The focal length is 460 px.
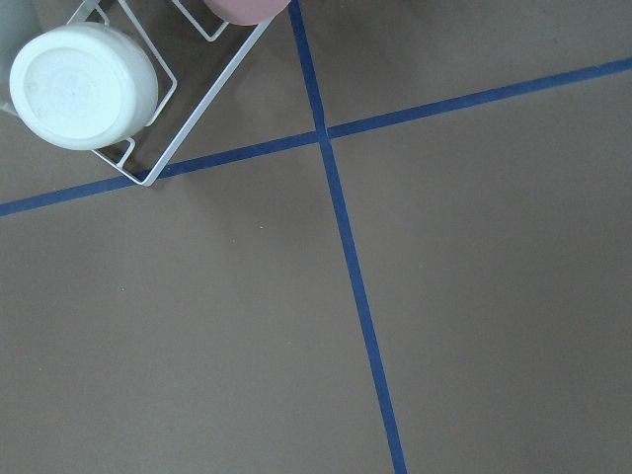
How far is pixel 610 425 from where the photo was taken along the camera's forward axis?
38.3 cm

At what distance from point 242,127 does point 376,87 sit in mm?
117

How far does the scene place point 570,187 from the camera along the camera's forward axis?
38.0cm

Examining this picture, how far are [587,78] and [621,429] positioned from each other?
29.4cm

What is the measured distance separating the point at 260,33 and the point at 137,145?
0.453ft

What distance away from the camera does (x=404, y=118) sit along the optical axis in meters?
0.382

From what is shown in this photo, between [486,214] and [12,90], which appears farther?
[486,214]

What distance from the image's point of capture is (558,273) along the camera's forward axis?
0.381 metres

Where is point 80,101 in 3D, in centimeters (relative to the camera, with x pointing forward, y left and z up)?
(22.7, 11.7, 6.9)

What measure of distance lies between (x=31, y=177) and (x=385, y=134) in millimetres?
301

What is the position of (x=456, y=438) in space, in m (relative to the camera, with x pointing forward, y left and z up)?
(0.385, -0.118, -0.167)

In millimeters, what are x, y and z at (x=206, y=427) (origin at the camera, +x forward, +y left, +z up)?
(388, 93, -159)

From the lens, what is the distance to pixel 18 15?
0.927 ft

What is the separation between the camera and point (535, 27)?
37.9 centimetres

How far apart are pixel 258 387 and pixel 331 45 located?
29.2cm

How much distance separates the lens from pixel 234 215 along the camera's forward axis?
0.385 m

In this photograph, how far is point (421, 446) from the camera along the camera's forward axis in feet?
1.266

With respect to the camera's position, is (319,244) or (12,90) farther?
(319,244)

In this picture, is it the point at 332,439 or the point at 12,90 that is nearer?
the point at 12,90

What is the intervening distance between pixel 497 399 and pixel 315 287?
0.178m

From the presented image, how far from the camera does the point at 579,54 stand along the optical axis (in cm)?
37.8
